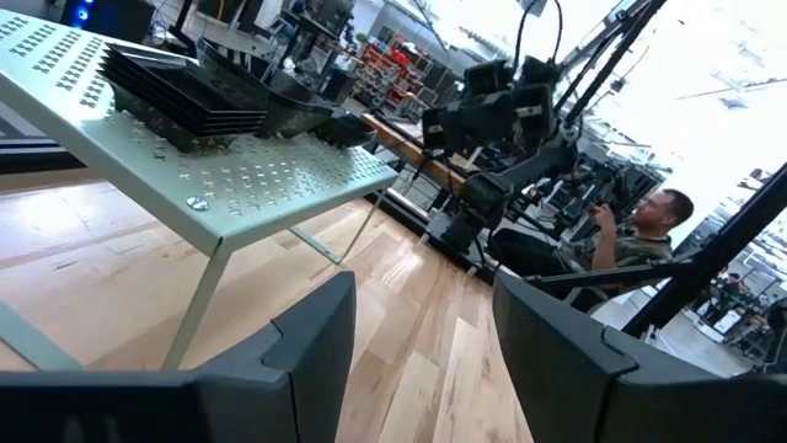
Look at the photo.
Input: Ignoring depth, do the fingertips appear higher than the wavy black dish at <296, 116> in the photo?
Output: No.
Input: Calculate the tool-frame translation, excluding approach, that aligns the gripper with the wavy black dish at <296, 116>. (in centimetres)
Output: 9 cm left; 3 cm up.
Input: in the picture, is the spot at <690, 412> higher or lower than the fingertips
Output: Lower.
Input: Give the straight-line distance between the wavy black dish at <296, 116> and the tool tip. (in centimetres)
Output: 26 cm.
